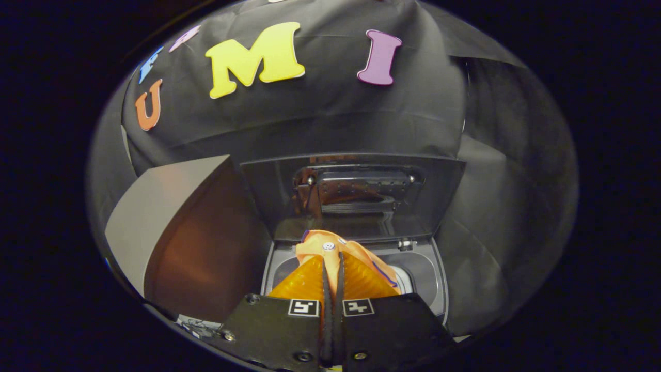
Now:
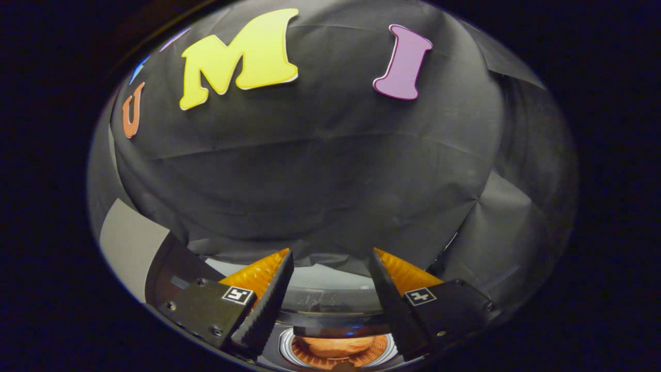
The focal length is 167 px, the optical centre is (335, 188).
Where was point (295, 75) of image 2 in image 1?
[303, 72]
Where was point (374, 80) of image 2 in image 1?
[357, 73]
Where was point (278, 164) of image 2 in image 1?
[291, 136]
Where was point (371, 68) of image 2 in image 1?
[356, 64]
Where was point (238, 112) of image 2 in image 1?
[261, 98]
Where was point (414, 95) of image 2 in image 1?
[390, 81]
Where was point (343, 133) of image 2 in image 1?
[339, 111]
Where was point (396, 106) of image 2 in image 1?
[378, 89]
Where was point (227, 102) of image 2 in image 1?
[252, 91]
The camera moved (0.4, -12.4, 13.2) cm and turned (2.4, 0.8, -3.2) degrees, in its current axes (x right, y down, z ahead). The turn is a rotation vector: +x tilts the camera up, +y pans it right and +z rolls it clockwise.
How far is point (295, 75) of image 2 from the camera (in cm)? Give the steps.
Match in image 1: (303, 72)
Lens distortion: too large to triangulate
Depth by eye: about 27.3 cm
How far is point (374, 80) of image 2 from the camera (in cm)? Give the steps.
Match in image 1: (357, 73)
Lens distortion: too large to triangulate
Depth by eye: about 29.8 cm
